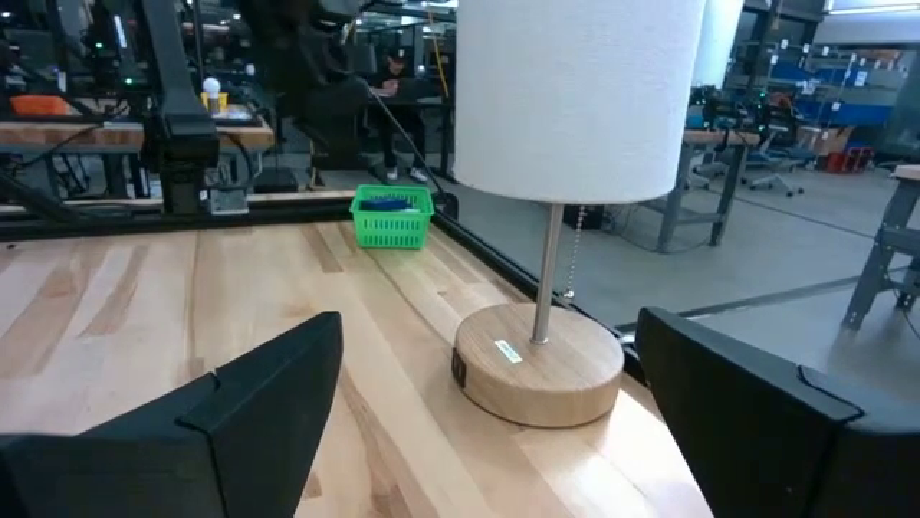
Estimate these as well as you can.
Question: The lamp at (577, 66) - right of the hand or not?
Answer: yes

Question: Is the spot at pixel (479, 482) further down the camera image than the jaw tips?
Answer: yes

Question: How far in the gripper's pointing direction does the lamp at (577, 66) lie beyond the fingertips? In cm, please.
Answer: 17.5

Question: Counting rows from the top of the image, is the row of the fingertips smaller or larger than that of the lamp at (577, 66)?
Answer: larger

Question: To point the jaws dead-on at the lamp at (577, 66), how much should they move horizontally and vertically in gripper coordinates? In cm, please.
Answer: right 5.5 and up 6.4

